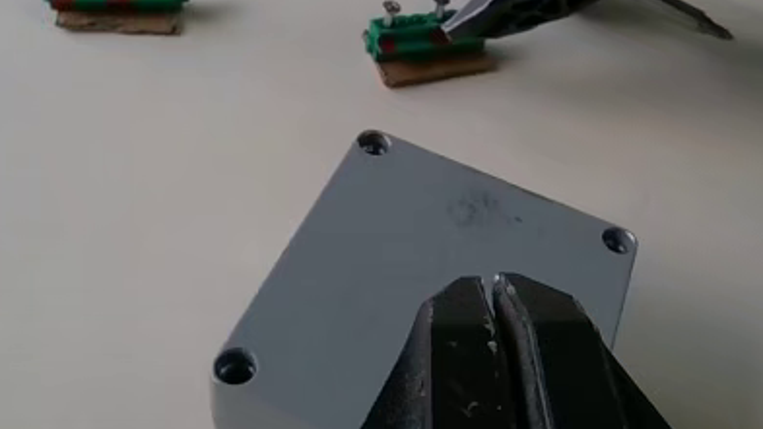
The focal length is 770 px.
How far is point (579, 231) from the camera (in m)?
0.180
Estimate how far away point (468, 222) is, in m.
0.176
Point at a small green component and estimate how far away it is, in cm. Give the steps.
Location: (416, 37)
Endpoints: (422, 13), (425, 60)
Size in the image = sqrt((425 - 422)^2 + (60 - 13)^2) = 47 px
Real size ≈ 1.7 cm
Distance = focal length * real size / size in the image = 770 * 1.7 / 47 = 27.9 cm
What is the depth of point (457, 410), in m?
0.066
